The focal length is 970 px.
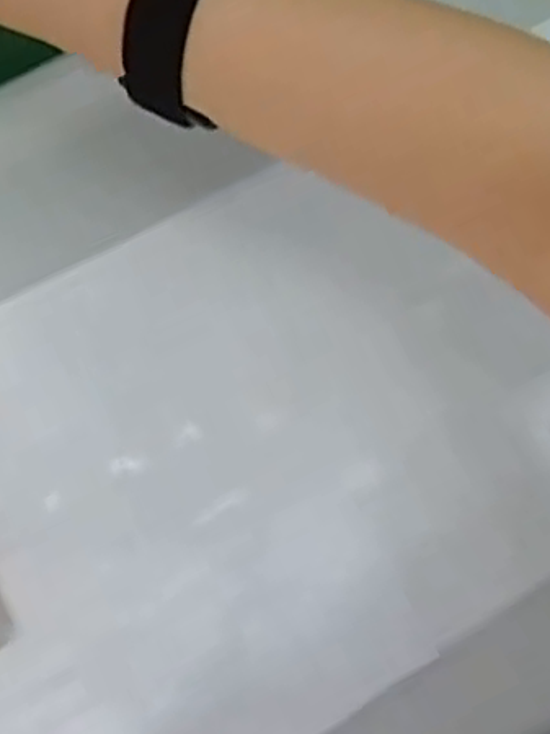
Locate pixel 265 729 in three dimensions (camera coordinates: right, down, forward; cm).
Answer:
(-0.4, 12.3, 34.5)

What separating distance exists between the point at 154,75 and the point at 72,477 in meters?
0.151

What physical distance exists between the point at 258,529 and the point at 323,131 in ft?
0.493

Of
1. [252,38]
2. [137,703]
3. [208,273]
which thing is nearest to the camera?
[252,38]

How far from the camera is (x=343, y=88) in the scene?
296 millimetres

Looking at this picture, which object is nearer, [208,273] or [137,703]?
[137,703]

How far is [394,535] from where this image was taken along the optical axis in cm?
37.1

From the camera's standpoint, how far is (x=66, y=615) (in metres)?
0.348

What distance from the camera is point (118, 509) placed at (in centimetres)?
36.1

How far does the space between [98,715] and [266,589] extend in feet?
0.237

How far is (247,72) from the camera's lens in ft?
1.009

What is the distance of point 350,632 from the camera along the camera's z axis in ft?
1.176

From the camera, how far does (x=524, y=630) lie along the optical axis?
357 millimetres

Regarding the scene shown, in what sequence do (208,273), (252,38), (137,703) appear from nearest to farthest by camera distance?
(252,38) < (137,703) < (208,273)

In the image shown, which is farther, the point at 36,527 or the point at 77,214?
the point at 77,214

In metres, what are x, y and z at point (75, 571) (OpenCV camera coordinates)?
(-0.071, 0.073, 0.352)

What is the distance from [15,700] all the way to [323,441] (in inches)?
5.65

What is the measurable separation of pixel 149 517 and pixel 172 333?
0.070 metres

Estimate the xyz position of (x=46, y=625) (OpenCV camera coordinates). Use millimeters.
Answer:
(-80, 91, 346)

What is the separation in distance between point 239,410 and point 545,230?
147 mm

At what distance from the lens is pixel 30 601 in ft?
1.139

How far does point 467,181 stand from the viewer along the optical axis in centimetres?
28.5
